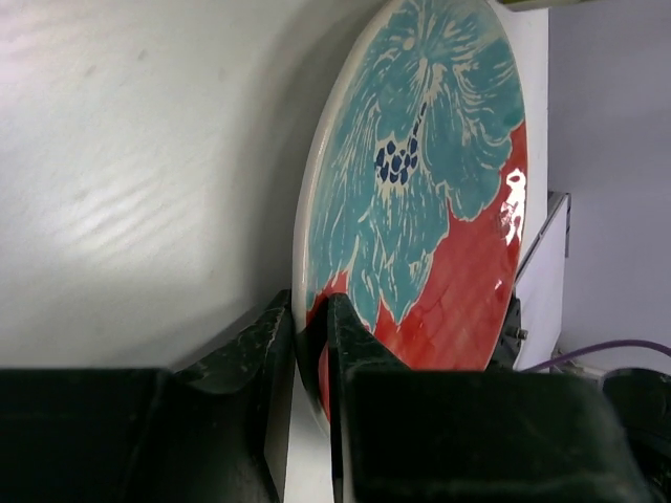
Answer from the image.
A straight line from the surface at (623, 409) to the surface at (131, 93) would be 12.0 inches long.
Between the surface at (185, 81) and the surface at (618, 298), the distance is 23.4 inches.
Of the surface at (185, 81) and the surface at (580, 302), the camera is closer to the surface at (185, 81).
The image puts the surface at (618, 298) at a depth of 20.7 inches.
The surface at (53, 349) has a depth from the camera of 3.8 inches.
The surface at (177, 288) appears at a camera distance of 4.7 inches.
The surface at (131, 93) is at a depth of 4.0 inches.
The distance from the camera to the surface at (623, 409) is 9.8 inches.
